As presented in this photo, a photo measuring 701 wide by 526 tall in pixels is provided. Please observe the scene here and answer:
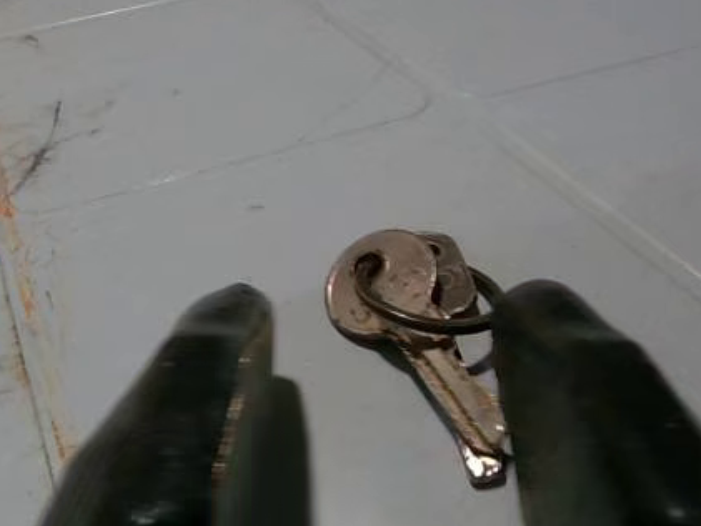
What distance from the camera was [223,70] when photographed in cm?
19.6

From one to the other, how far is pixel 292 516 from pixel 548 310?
0.049 m

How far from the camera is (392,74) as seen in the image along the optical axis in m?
0.187

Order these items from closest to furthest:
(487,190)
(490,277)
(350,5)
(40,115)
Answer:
(490,277) → (487,190) → (40,115) → (350,5)

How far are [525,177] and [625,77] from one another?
5.4 centimetres

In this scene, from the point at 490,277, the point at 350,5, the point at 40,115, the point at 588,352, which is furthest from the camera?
the point at 350,5

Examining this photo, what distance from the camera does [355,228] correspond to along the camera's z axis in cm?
13.8

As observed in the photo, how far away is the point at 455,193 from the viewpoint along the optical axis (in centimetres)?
14.5

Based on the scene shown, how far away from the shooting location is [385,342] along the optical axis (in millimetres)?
114

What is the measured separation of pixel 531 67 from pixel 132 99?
0.110 meters

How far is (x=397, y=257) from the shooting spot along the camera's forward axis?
12.4 cm

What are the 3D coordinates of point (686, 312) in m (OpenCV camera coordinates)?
(0.058, 0.009, 0.116)

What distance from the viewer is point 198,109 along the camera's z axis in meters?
0.180

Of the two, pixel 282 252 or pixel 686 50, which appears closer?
pixel 282 252

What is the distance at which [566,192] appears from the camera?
0.143 m

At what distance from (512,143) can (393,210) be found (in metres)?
0.037

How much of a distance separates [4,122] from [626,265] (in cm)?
16.1

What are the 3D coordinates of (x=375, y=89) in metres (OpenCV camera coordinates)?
(0.007, -0.046, 0.182)

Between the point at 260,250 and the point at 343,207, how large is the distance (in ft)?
0.069

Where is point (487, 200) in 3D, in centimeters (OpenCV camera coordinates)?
(2.9, -1.3, 14.2)

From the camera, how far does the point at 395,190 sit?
14.7 cm

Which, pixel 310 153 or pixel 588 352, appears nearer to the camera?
pixel 588 352

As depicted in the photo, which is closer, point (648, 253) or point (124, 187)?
point (648, 253)
